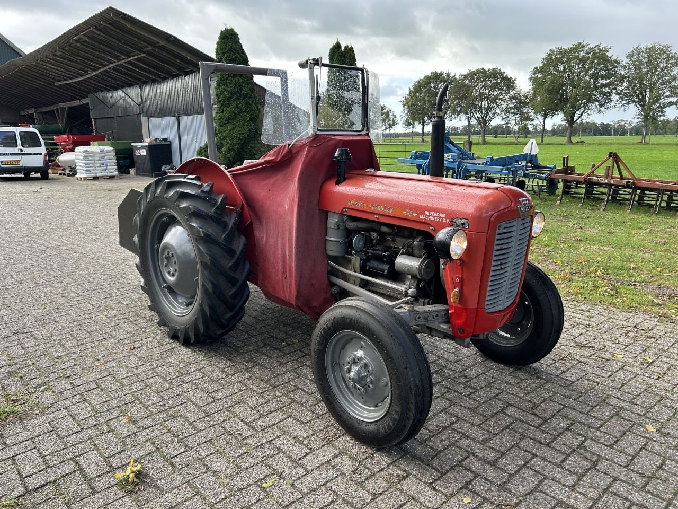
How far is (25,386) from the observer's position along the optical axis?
11.0 ft

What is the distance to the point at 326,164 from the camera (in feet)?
11.1

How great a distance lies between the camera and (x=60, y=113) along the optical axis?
1210 inches

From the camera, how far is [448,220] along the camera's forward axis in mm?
2760

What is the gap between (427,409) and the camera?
242 centimetres

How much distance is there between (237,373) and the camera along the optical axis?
11.6 feet

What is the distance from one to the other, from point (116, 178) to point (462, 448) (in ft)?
61.1

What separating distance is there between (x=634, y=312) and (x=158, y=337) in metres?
4.47

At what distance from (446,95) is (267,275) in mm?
1801

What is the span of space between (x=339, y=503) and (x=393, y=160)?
21005 millimetres

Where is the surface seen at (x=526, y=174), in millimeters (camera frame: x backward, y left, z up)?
(-11914, -4613, 1972)

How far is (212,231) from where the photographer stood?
3543 mm

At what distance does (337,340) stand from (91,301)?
3393 millimetres

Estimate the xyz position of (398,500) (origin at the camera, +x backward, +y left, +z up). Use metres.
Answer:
(-2.31, -0.28, -1.17)

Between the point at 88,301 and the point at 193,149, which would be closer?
the point at 88,301

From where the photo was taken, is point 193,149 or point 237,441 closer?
point 237,441

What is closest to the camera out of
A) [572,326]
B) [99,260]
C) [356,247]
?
[356,247]

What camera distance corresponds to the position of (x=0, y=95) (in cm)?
3184

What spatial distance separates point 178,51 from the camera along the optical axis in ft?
52.5

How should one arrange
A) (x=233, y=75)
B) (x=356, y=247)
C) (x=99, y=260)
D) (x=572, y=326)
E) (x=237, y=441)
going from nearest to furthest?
(x=237, y=441), (x=356, y=247), (x=572, y=326), (x=99, y=260), (x=233, y=75)

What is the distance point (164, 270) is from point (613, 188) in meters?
9.92

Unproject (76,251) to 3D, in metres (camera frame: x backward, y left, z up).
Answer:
(-7.21, 3.90, 0.05)

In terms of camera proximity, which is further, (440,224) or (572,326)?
(572,326)
